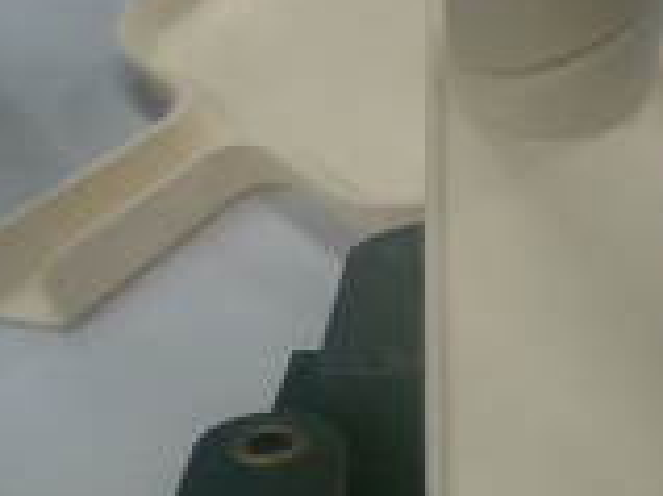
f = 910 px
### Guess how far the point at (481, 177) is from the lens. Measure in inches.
3.5

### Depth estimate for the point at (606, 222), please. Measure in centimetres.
8.3

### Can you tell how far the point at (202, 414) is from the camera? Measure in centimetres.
22.6

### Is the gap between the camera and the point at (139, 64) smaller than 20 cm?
no

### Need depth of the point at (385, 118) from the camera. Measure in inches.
10.9

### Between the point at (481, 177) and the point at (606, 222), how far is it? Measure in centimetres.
1.3

